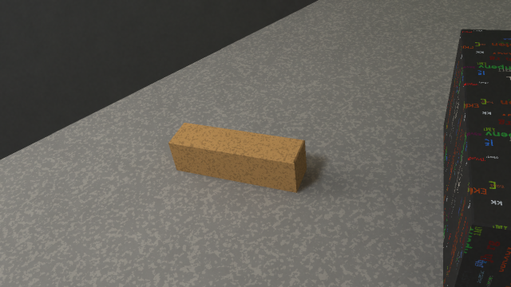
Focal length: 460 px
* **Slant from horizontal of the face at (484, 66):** 0°
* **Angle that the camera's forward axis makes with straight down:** 51°
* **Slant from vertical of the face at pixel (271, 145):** 90°
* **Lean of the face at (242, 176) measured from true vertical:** 0°
